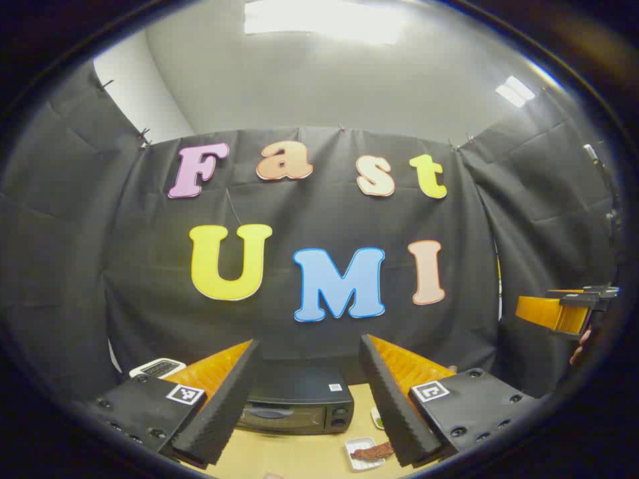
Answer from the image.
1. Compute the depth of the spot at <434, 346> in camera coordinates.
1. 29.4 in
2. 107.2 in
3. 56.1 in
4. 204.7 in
1.
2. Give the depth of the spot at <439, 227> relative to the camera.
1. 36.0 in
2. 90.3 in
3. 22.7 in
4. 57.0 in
1.
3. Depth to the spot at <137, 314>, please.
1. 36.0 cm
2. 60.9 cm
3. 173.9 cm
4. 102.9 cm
2.
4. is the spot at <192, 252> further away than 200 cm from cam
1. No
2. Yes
1.
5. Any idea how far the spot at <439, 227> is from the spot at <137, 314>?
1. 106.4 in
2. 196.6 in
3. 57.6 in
3.
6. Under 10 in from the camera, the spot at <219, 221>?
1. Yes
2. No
2.
